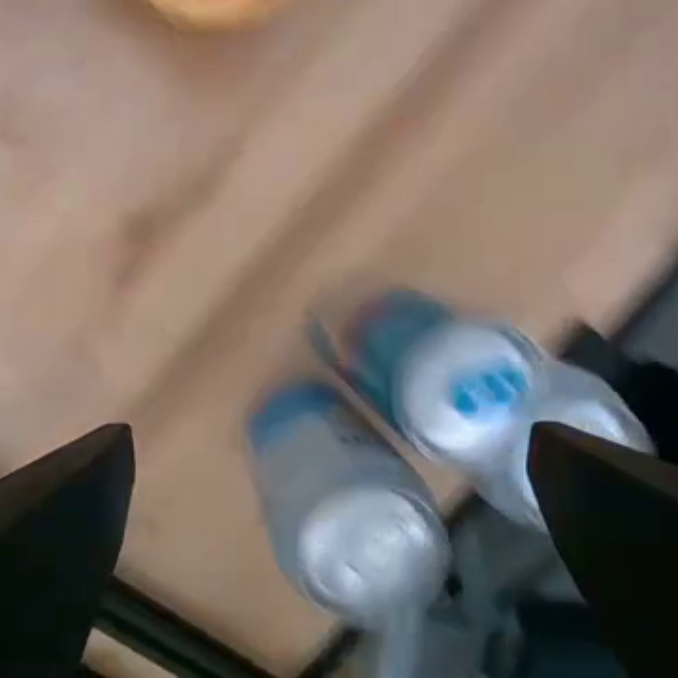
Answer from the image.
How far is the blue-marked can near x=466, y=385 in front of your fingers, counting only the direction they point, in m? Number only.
0.086
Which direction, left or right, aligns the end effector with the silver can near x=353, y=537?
right
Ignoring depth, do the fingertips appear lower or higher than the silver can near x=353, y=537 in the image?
higher
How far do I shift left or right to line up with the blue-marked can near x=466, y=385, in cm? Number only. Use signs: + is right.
+5.3
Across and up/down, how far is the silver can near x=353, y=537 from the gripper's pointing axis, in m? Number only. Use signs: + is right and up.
[+0.018, -0.080]
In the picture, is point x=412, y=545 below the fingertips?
yes
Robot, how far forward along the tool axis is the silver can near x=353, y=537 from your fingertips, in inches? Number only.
3.1
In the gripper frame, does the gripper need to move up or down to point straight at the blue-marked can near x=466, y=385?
down
